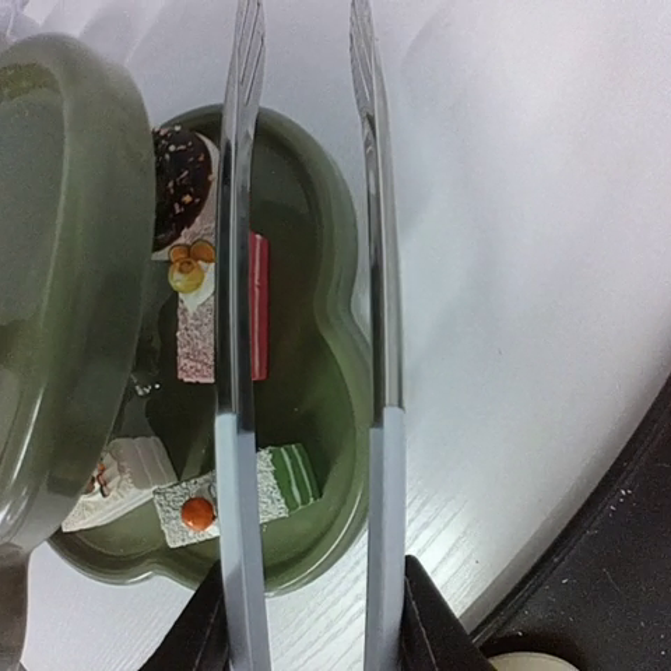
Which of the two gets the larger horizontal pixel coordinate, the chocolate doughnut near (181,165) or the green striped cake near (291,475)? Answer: the green striped cake
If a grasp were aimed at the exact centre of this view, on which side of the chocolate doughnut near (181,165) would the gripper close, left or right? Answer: right
